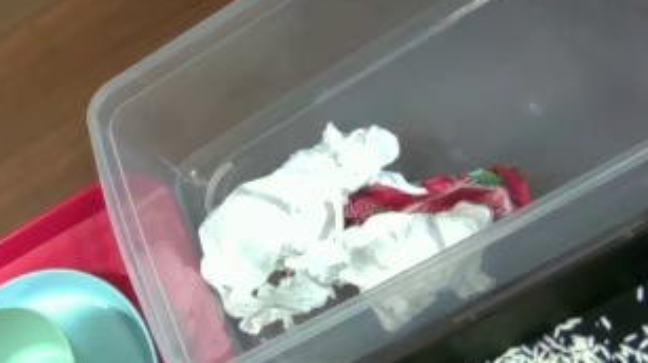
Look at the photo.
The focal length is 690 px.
Using depth, how far is the surface at (201,353) from the surface at (178,319)? [millimeters]
Answer: approximately 18mm
Does the surface at (142,226) appear deeper in the image than the surface at (604,110)?
Answer: no
the surface at (370,159) or the surface at (201,353) nearer to camera
Answer: the surface at (201,353)
The surface at (370,159) is how far from the surface at (142,226)? [millimeters]
Answer: approximately 132mm
How far away does the surface at (602,172) sit from the point where this was shot? [millimeters]
Answer: approximately 276mm
What's the camera depth reading for the surface at (233,117)? [millimeters]
Answer: approximately 433mm
Roughly how far is the surface at (233,117) from the surface at (602,172) in the actual scene? [millimeters]
Answer: approximately 229mm
I want to know how far the surface at (178,319) is from the camera. [millimeters]
Answer: approximately 305mm
